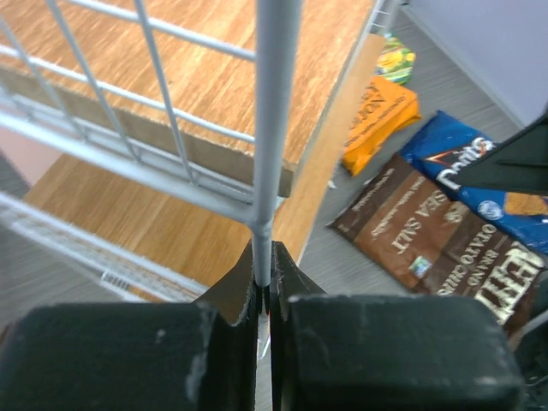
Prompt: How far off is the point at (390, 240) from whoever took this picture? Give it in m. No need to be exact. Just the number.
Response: 0.46

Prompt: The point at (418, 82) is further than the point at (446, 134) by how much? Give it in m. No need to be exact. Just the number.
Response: 0.12

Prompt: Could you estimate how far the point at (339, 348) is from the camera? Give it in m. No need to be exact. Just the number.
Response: 0.03

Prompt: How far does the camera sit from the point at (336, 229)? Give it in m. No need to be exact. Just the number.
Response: 0.49

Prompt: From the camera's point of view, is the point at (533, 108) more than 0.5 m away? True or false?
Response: true

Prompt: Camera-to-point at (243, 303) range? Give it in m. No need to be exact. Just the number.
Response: 0.08

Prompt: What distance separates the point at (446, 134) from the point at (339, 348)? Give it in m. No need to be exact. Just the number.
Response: 0.60

